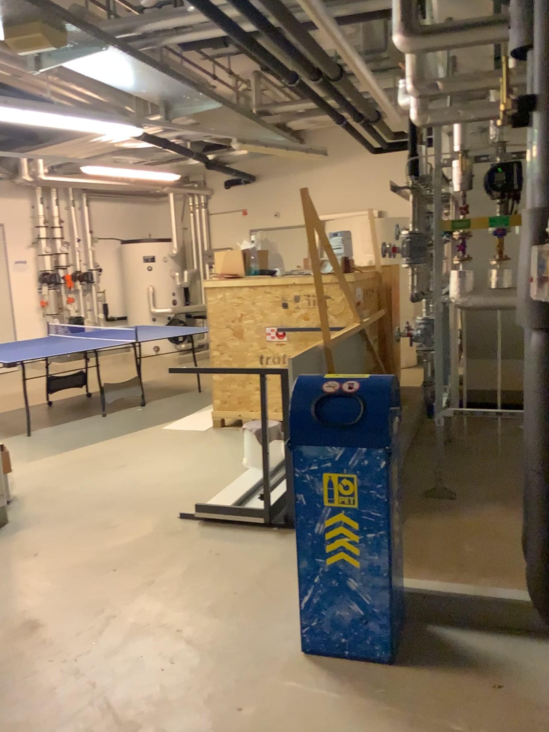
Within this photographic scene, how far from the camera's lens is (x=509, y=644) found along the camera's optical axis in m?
2.57

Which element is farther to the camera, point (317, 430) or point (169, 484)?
point (169, 484)

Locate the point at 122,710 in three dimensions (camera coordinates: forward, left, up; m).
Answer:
(2.32, 0.53, -1.20)

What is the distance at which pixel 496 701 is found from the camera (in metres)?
2.28

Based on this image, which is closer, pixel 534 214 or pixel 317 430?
pixel 534 214

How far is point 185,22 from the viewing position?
13.7 ft

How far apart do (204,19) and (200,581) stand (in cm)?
331

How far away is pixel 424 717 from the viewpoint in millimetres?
2226

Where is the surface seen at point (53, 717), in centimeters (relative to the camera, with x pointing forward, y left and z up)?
(231, 77, -122)

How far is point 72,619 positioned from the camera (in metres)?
2.91

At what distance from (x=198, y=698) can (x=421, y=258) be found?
9.01ft

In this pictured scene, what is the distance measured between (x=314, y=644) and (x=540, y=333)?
4.79 feet

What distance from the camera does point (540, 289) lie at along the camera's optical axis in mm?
1850

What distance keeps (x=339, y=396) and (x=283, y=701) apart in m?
1.09

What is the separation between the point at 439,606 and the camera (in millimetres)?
2821

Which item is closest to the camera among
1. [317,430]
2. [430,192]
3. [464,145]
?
[317,430]

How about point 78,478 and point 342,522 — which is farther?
point 78,478

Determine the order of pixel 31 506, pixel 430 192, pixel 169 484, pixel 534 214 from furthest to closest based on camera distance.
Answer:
1. pixel 169 484
2. pixel 31 506
3. pixel 430 192
4. pixel 534 214

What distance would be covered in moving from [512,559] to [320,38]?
3.01m

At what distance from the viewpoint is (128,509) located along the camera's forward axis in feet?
13.7

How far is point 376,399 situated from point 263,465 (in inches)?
79.2

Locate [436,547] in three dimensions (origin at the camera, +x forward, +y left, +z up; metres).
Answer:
(3.44, -0.84, -0.94)

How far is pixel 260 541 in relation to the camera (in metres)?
3.69
